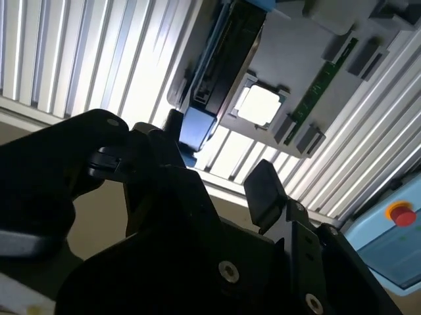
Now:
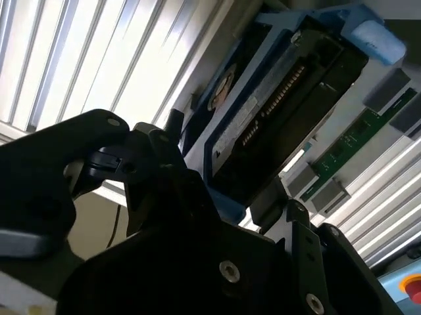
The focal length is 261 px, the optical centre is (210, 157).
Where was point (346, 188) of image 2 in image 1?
[325, 133]
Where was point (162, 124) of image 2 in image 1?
[166, 98]
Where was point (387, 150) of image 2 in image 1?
[353, 95]
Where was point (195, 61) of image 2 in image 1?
[184, 43]
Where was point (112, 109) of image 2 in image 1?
[127, 91]
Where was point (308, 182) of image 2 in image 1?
[287, 128]
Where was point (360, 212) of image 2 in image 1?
[342, 154]
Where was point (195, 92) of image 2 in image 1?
[187, 67]
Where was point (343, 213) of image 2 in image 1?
[327, 156]
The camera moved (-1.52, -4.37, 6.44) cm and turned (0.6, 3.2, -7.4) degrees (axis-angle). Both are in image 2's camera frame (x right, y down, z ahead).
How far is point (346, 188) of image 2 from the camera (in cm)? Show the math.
Match in image 1: (325, 133)
Lens distortion: small
Without the rotation = (325, 133) rotated by (-0.6, -3.2, 7.4) degrees = (310, 150)
Parallax in y = 150 − 188 = -38 px
Pixels from centre = 150 − 157 = -7 px
Depth = (focal length × move down − pixels from centre × move ahead) ÷ parallax = (261 × (-4.37) − (-7) × 6.44) ÷ (-38) = (-1140.57 − (-45.08)) ÷ (-38) = -1095.49 ÷ (-38) = 28.8 cm
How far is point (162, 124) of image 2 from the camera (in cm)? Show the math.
Match in image 1: (166, 98)
Lens distortion: small
Without the rotation = (166, 98) rotated by (-0.6, -3.2, 7.4) degrees = (159, 94)
Parallax in y = 94 − 124 = -30 px
Pixels from centre = 94 − 157 = -63 px
Depth = (focal length × move down − pixels from centre × move ahead) ÷ parallax = (261 × (-4.37) − (-63) × 6.44) ÷ (-30) = (-1140.57 − (-405.72)) ÷ (-30) = -734.85 ÷ (-30) = 24.5 cm
